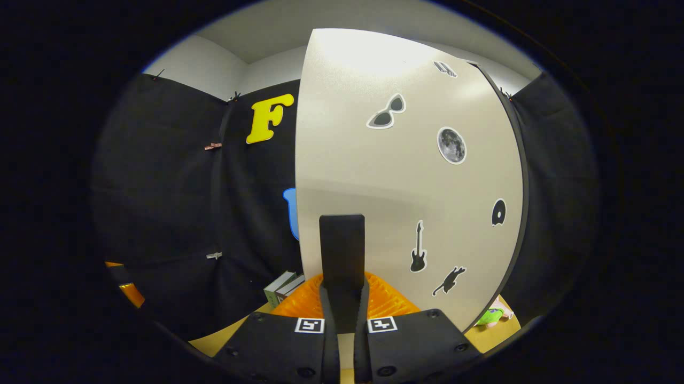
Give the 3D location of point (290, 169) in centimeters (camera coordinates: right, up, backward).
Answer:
(-22.2, 12.7, -69.6)

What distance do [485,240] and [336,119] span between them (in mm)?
271

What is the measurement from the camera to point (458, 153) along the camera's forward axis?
169 mm

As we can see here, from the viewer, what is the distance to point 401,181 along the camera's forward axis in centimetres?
17.2

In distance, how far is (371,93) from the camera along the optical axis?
0.547ft

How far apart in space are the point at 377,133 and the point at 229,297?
3.793 feet

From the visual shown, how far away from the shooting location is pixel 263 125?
27.48 inches

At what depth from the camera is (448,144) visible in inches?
6.59

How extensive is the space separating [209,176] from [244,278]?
0.645m

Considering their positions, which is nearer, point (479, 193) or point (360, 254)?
point (360, 254)

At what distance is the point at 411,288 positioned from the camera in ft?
0.588

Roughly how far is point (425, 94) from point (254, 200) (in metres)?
0.765

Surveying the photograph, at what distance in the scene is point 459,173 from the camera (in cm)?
17.1

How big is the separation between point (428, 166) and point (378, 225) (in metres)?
0.093

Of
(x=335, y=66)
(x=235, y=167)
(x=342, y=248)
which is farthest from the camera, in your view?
(x=235, y=167)

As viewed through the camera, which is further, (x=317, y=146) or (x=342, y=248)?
(x=317, y=146)

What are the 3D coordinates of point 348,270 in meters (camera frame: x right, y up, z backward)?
(0.004, -0.071, -0.132)

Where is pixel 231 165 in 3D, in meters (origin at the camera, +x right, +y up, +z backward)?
(-0.542, 0.170, -0.701)

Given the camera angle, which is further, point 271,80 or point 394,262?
point 271,80

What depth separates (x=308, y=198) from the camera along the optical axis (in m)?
0.171

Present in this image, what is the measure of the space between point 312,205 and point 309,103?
5.17 inches

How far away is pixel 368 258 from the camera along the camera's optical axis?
6.88 inches

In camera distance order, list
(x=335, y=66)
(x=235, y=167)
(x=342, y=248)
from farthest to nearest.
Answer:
(x=235, y=167), (x=335, y=66), (x=342, y=248)
